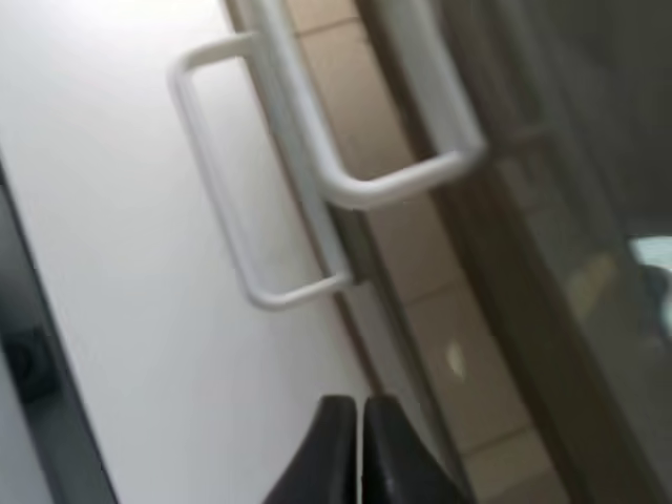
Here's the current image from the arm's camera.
What's the range from the camera to the surface at 287,401? Use inches. Leave out the unit.
14
What's the distance from my viewpoint to the surface at 32,74? Use inches. Leave out the unit.
15
What's the distance to the surface at 79,68 from the camera position? Use inches. Leave out the unit.
15
Could you estimate how far the surface at 190,296 is from the camera? Use inches. Leave out the unit.
14
Does the surface at 158,461 sit beyond the 33 in mark from the camera? Yes or no?
No
